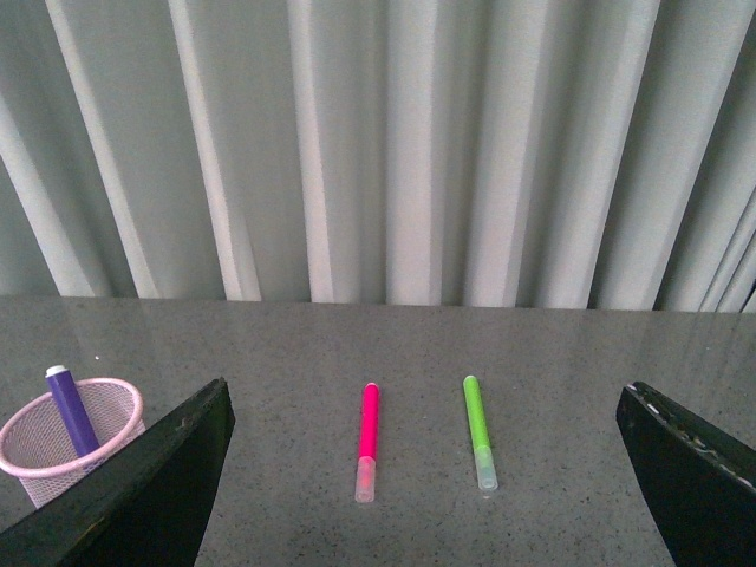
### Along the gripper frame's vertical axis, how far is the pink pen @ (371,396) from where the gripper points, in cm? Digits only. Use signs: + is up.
-25.5

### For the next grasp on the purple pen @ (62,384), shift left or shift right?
left

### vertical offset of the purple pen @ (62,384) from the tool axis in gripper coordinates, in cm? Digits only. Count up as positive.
-15.6

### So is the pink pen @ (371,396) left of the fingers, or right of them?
left

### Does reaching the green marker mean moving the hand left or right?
right

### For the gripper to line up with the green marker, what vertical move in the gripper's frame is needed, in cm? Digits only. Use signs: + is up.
-25.7

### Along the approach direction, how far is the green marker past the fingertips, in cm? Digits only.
23.0

